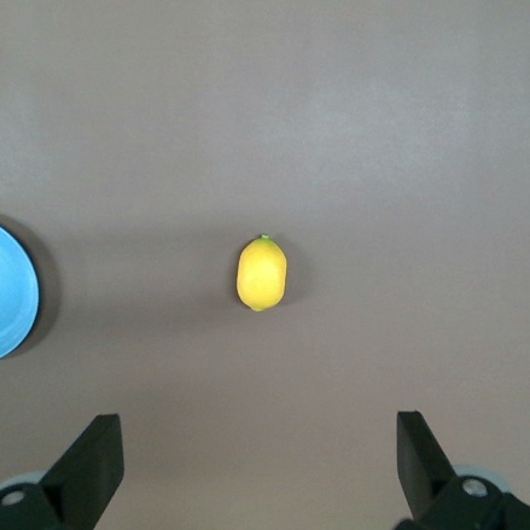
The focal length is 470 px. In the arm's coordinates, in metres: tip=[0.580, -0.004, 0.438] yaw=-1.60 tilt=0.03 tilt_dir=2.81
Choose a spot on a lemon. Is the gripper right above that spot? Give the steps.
Lemon: at (262, 260)
Going straight down, the gripper lands at: (282, 250)
Gap right in the picture ≈ -0.023 m
Gap up in the picture ≈ -0.009 m
Picture right, in the arm's axes = (cos(yaw), sin(yaw)) = (cos(-1.60), sin(-1.60)) = (-0.029, -1.000)
Picture up, in the arm's axes = (-sin(yaw), cos(yaw)) = (1.000, -0.029)
Move = gap right × picture right + gap up × picture up = -0.023 × (-0.029, -1.000) + (-0.009) × (1.000, -0.029) = (-0.008, 0.023) m
Goal = tip + move = (0.580, -0.004) + (-0.008, 0.023) = (0.572, 0.019) m
Length of the move = √((-0.008)² + 0.023²) = 0.024 m
Lined up (within 0.02 m)? 0.024 ≥ 0.02, so no
